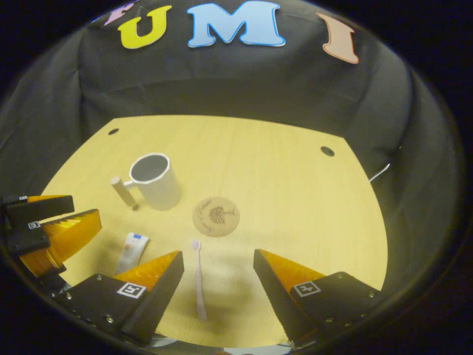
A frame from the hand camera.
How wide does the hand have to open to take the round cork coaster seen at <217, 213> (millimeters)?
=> 95
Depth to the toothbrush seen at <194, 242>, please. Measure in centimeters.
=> 27.6
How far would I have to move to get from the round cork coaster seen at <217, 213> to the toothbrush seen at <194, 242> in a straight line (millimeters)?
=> 80
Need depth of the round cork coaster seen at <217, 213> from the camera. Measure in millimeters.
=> 316
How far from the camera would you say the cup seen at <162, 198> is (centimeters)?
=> 28.9
